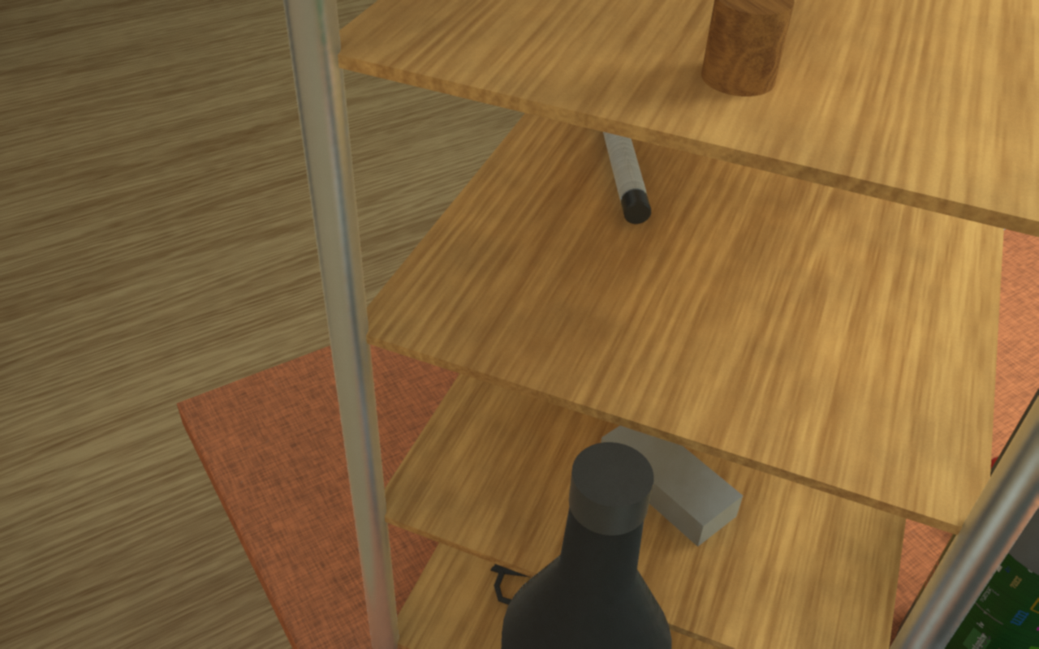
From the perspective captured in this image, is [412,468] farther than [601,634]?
Yes

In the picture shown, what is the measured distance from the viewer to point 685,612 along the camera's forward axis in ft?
1.590

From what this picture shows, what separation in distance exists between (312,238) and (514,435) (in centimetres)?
150.9

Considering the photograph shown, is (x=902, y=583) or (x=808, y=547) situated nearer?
(x=808, y=547)

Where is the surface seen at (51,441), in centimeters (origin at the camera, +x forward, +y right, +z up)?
(157.1, -77.2, -19.4)

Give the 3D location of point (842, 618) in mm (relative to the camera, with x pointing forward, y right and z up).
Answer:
(485, 165, -150)

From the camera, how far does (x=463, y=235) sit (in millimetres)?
486

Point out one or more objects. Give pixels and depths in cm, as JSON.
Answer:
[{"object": "block", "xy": [683, 486], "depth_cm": 52.1}, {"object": "cylinder", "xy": [746, 45], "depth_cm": 31.3}]

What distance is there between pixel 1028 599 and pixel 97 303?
171.3 cm

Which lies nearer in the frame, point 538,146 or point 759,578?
point 759,578

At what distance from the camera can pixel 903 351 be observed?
43.4 centimetres

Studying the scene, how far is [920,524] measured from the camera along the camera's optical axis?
0.704 metres

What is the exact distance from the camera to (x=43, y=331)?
69.36 inches

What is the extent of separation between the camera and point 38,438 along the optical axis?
1.575 metres

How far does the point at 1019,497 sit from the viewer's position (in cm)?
33.2

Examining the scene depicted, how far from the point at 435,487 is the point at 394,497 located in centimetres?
2.3

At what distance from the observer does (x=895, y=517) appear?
0.533 meters

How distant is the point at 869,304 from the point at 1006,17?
0.458ft
